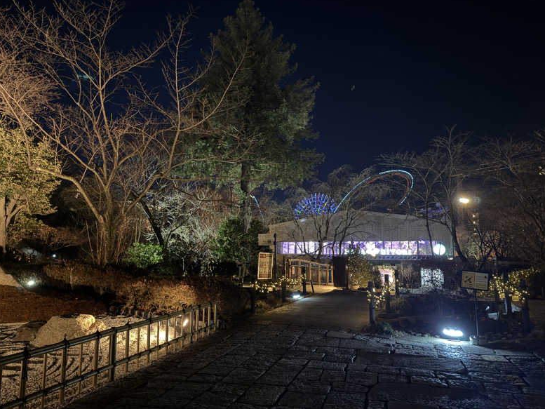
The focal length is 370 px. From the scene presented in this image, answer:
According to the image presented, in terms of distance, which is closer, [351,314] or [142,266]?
[351,314]

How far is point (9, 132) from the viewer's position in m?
13.6

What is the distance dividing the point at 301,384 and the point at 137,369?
258 centimetres

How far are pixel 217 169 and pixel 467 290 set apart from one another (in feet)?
41.2

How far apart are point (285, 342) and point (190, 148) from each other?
12008mm

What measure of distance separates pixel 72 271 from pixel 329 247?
80.2 feet

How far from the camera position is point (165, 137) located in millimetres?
17307

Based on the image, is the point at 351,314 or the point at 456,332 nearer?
the point at 456,332

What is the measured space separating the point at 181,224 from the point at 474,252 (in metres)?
21.2

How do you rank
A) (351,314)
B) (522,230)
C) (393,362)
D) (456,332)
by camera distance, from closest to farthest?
1. (393,362)
2. (456,332)
3. (351,314)
4. (522,230)

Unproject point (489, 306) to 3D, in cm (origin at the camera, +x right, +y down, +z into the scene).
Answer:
(747, 349, 1279)

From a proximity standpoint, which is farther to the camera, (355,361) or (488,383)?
(355,361)

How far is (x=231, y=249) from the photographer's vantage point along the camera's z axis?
15.0 m

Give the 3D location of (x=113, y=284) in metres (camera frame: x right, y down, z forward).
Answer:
(-4.89, 2.47, 11.46)

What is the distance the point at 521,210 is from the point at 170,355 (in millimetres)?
17207

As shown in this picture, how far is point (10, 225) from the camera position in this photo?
18.2 meters

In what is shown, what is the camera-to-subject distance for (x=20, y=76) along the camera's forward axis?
1255 centimetres

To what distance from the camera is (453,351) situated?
7.34 meters

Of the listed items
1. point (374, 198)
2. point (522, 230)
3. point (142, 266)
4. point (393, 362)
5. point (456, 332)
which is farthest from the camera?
point (374, 198)

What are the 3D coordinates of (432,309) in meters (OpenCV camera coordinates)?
(5.25, 3.43, 12.21)

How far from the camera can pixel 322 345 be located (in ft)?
24.4

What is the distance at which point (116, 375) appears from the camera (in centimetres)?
556

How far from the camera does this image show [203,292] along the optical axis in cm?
944
